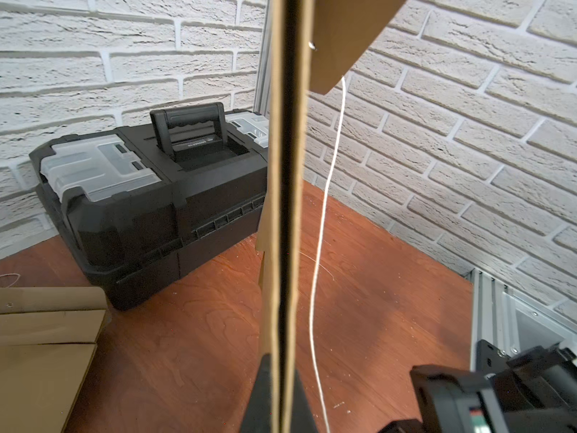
[INFO] farther item, the spot at (147, 368) vs the spot at (447, 339): the spot at (447, 339)
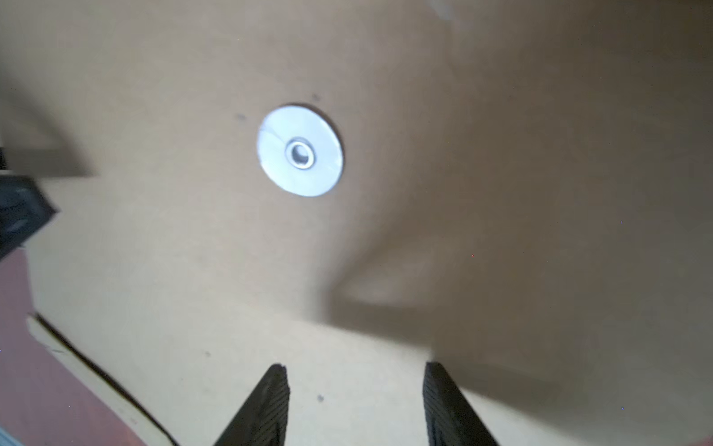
[INFO] farther item, the spot at (621, 328) vs the spot at (101, 438): the spot at (101, 438)
